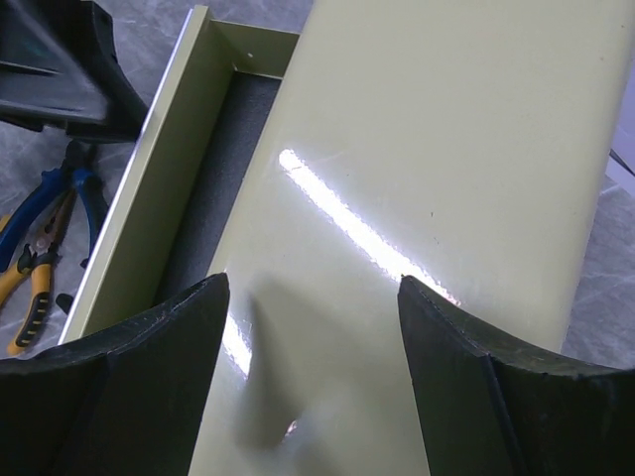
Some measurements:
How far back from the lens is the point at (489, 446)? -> It's about 69 mm away.
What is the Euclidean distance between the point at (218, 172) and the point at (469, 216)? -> Just about 199 mm.
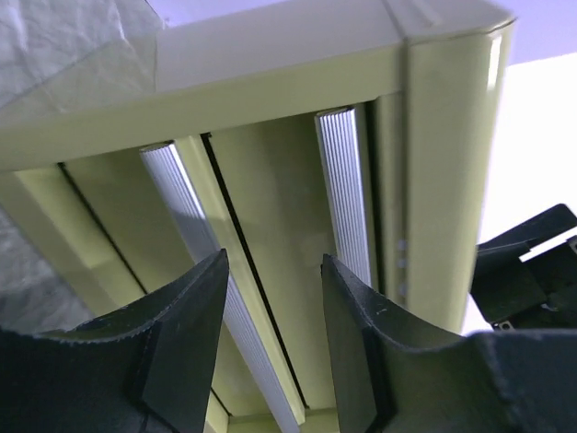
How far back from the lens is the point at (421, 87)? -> It's about 108 mm away.
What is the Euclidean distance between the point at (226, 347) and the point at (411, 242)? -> Just about 125 mm.
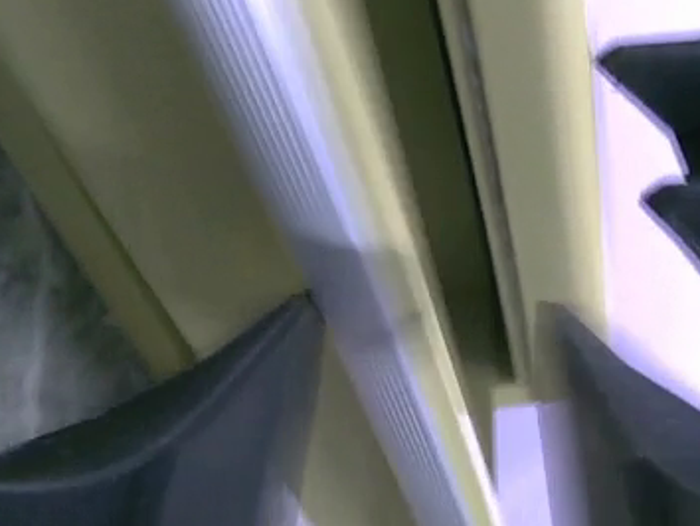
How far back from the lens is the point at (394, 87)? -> It's about 252 mm away.
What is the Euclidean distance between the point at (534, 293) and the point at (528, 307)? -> Just about 8 mm.
